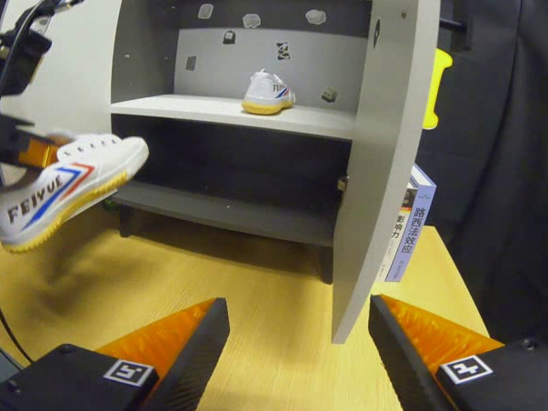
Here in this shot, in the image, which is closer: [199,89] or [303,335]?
[303,335]

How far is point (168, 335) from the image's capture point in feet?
0.357

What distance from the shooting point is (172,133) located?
2.496 feet

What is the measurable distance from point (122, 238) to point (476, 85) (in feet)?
3.875

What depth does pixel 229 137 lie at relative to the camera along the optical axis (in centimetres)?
74.3

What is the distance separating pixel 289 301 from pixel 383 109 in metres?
0.398

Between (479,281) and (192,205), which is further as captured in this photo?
(479,281)

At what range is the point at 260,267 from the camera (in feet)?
1.875

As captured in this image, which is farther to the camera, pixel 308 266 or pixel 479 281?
pixel 479 281

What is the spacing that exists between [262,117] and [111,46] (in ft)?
1.132

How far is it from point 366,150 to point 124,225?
56.0 centimetres

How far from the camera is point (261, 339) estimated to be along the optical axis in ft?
1.343

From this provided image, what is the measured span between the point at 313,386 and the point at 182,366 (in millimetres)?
341

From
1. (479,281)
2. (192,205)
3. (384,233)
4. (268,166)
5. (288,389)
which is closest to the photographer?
(384,233)

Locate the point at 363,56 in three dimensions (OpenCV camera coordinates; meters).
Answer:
(0.206, -0.388, 0.568)

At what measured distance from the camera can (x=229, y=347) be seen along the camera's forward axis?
0.390 metres

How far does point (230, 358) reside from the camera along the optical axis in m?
0.371

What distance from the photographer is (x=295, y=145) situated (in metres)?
0.718

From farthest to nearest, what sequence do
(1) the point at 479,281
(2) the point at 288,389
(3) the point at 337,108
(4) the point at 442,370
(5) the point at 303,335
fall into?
(1) the point at 479,281 → (3) the point at 337,108 → (5) the point at 303,335 → (2) the point at 288,389 → (4) the point at 442,370

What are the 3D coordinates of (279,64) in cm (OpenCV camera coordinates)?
(0.8, -38.3, 62.1)

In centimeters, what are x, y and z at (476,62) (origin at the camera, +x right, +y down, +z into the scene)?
(68.3, -53.1, 68.6)

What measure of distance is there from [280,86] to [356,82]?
0.839 ft

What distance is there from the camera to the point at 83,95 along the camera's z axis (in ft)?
1.273
